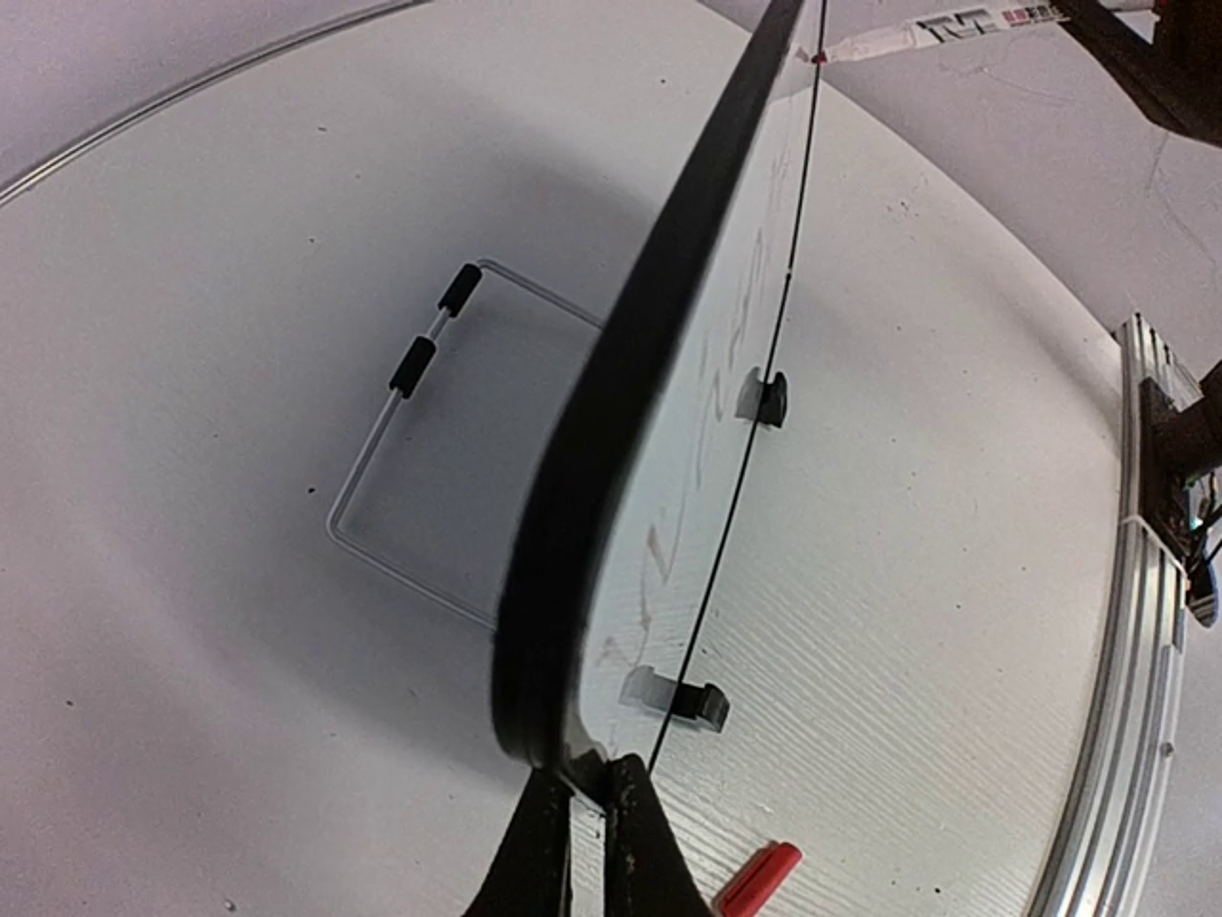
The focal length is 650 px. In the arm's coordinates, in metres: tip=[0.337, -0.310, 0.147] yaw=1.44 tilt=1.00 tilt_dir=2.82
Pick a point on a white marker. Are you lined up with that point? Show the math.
White marker: at (936, 29)
Spot straight below the gripper: (486, 782)
Error right in the image ≈ 0.090 m
Error up in the image ≈ 0.184 m
Image right, in the arm's axes = (cos(yaw), sin(yaw)) = (cos(1.44), sin(1.44)) = (0.130, 0.991)
Image up, in the arm's axes = (-sin(yaw), cos(yaw)) = (-0.991, 0.130)
Move = error right * image right + error up * image up = 0.090 * (0.130, 0.991) + 0.184 * (-0.991, 0.130) = (-0.171, 0.113) m
New position = tip + move = (0.337, -0.310) + (-0.171, 0.113) = (0.166, -0.197) m
Distance to move = sqrt((-0.171)^2 + 0.113^2) = 0.205 m
Lined up (within 0.02 m)? 0.205 >= 0.02, so no
